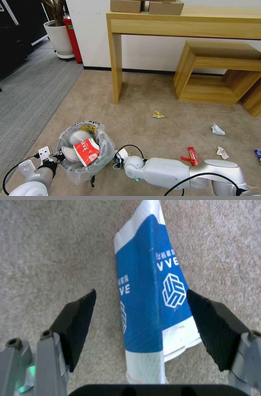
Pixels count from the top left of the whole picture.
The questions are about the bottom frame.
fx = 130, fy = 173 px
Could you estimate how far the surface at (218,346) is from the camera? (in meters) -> 0.091 m
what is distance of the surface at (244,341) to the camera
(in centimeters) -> 7.3 cm
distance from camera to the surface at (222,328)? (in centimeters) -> 8.6 cm
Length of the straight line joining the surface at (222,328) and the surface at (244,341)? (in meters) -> 0.014 m
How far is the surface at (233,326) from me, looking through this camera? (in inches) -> 3.2 in
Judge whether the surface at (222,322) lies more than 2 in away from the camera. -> yes
